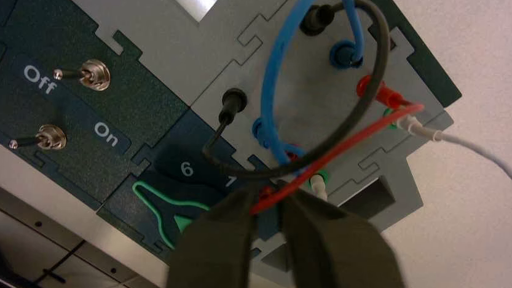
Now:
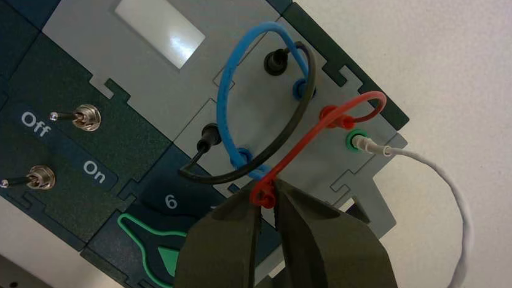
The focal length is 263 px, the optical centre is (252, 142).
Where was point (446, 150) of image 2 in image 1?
[484, 125]
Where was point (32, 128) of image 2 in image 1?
[37, 84]
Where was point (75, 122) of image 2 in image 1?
[82, 80]
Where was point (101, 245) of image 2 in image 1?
[117, 206]
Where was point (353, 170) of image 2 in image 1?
[385, 149]
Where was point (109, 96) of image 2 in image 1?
[118, 52]
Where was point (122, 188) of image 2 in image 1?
[136, 152]
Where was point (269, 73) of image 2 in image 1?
[304, 32]
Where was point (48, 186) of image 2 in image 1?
[59, 147]
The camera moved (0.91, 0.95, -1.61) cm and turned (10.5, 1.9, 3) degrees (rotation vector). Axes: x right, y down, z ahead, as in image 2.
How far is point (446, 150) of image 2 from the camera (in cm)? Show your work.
Match in image 1: (484, 125)
Lens distortion: small
With the camera's turn undone = (484, 125) rotated by (-10.5, -1.9, -3) degrees = (469, 162)
Disparity in x = 469 - 446 = 23 px
Pixels from centre = 469 - 252 = 217 px
Depth = (focal length * move right - pixels from centre * move ahead) / disparity = (263 * 0.91 - 217 * (-1.61)) / 23 = (239.33 - (-349.37)) / 23 = 588.7 / 23 = 25.6 cm
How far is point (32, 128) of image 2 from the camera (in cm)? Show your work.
Match in image 1: (37, 84)
Lens distortion: small
With the camera's turn undone = (37, 84) rotated by (-10.5, -1.9, -3) degrees = (25, 144)
Disparity in y = 144 - 128 = 16 px
Pixels from centre = 144 - 142 = 2 px
Depth = (focal length * move down - pixels from centre * move ahead) / disparity = (263 * 0.95 - 2 * (-1.61)) / 16 = (249.85 - (-3.22)) / 16 = 253.07 / 16 = 15.8 cm
